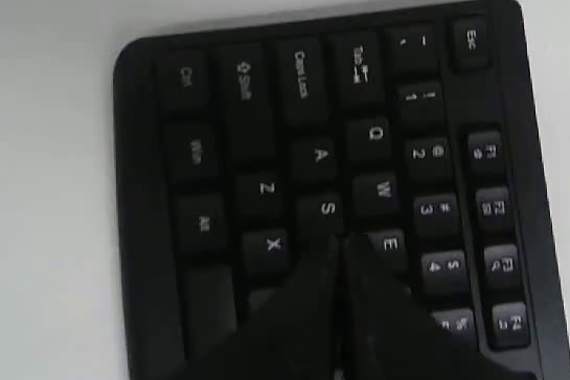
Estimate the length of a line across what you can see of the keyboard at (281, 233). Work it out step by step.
True span ≈ 14.2 cm
Endpoints: (121, 252), (547, 203)
Span in pixels = √((547 - 121)² + (252 - 203)²) = 429 px
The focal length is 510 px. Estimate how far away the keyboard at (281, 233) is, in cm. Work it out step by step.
Depth = focal length · true span / span in pixels = 510 · 14.2 / 429 = 16.9 cm
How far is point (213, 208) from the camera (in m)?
0.167
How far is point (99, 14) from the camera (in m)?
0.183
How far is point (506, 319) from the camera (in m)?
0.167
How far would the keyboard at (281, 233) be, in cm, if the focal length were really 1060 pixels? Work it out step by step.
Depth = focal length · true span / span in pixels = 1060 · 14.2 / 429 = 35.1 cm
